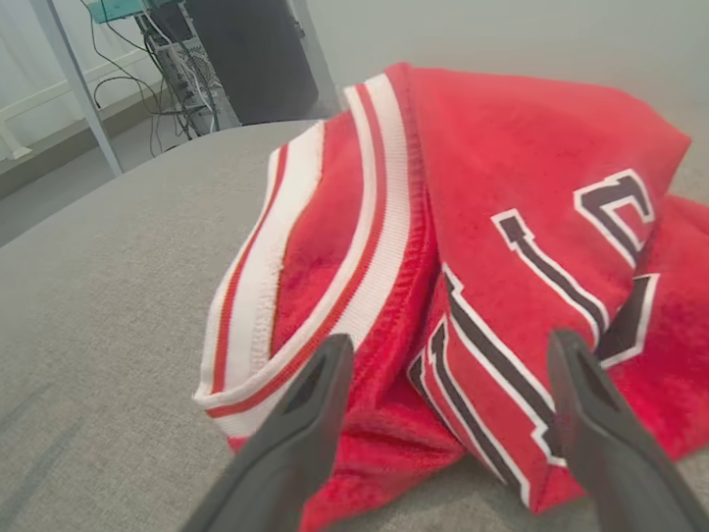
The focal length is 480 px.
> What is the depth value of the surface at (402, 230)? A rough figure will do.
Roughly 15 cm.
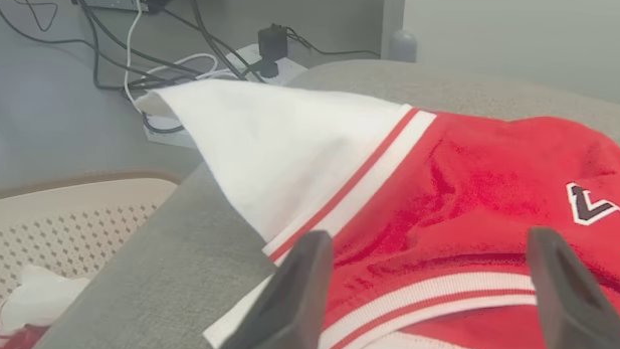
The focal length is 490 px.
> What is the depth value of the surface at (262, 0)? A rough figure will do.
Roughly 154 cm.
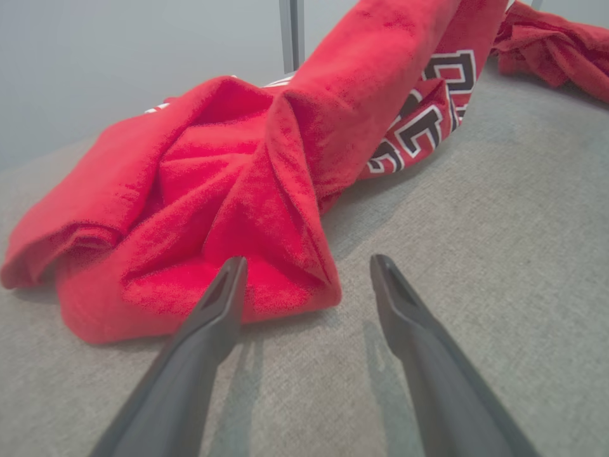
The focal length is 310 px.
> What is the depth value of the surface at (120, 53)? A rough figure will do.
Roughly 47 cm.
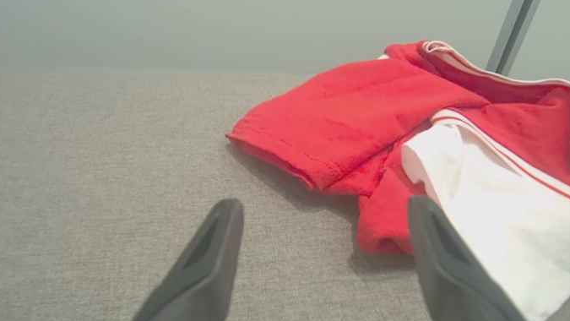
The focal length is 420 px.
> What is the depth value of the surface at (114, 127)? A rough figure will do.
Roughly 30 cm.
